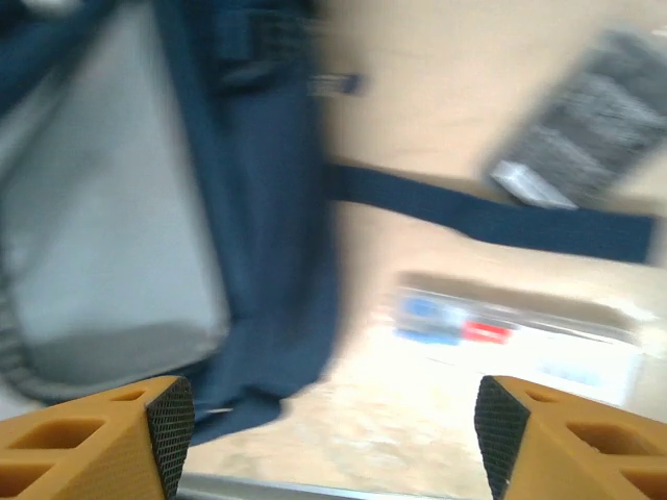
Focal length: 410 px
Seen from the camera, point (446, 224) lies at a depth of 9.4 inches.
The camera sees point (301, 148) at a depth of 8.6 inches.
Ranking point (126, 313) and point (534, 203) by depth, the farther comes out as point (126, 313).
